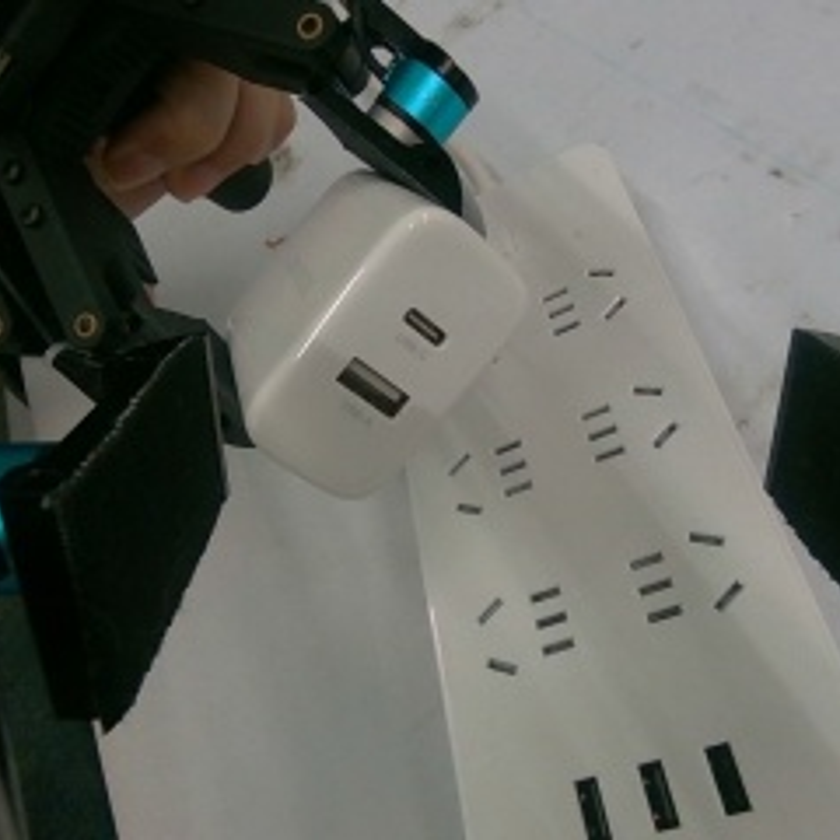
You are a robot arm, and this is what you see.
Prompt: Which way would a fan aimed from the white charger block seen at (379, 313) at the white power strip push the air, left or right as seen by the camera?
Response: right

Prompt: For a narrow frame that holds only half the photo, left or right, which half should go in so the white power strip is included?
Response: right

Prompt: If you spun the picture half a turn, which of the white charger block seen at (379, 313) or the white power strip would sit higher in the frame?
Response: the white power strip

